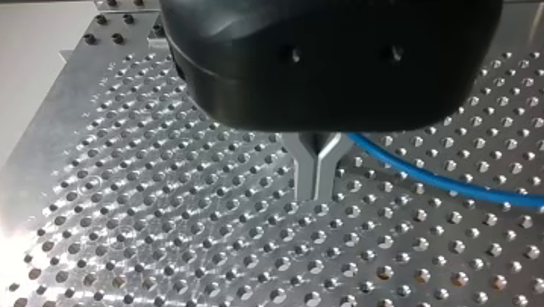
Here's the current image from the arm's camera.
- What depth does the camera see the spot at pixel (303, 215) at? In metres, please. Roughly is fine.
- The depth is 0.30 m.
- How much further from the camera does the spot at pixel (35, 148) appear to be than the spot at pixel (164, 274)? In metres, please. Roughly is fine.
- Just about 0.09 m.
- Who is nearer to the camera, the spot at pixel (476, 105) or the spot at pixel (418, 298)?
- Looks like the spot at pixel (418, 298).
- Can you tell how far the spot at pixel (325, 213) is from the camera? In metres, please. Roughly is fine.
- 0.30 m or so.
